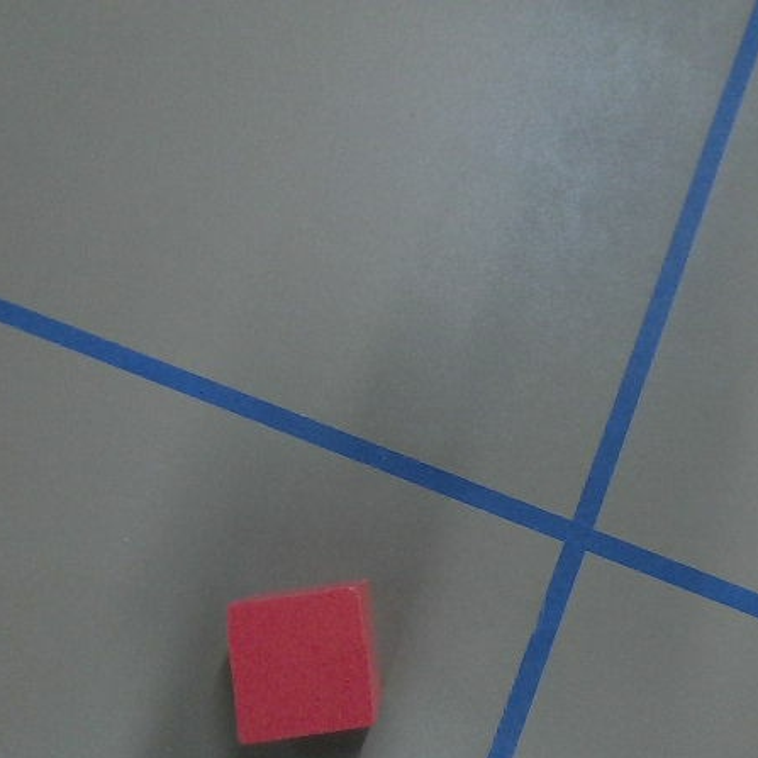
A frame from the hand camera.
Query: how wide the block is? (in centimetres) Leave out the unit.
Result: 5.3
